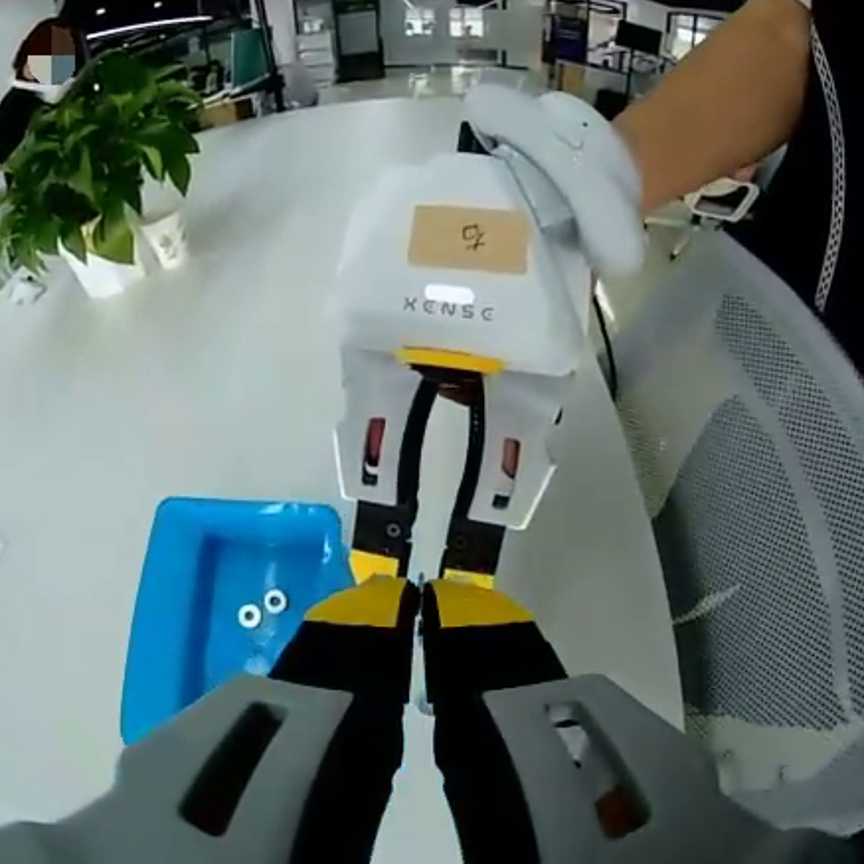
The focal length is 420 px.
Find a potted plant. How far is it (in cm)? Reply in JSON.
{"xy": [123, 101], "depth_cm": 32.7}
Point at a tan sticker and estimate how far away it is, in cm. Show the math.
Pixel: (461, 240)
Edges: (411, 235), (526, 243)
Span in pixels = √((526 − 411)² + (243 − 235)²) = 115 px
True span ≈ 2.5 cm
Depth = focal length × true span ÷ span in pixels = 420 × 2.5 ÷ 115 = 9.1 cm
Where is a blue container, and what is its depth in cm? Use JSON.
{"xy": [216, 558], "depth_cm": 24.8}
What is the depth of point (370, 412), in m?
0.158
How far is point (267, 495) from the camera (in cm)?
28.5
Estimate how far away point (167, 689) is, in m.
0.172
